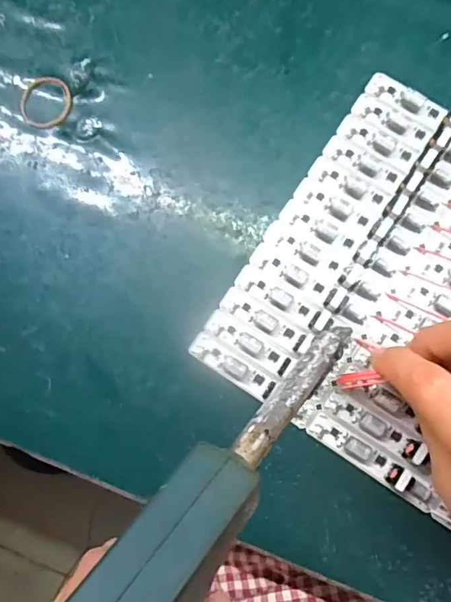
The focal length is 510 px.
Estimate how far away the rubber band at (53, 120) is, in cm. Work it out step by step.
Opposite edges: (19, 103), (73, 103)
Real size ≈ 3.1 cm
Size in pixels = 73 − 19 = 54 px
Distance = focal length × real size ÷ size in pixels = 510 × 3.1 ÷ 54 = 29.3 cm
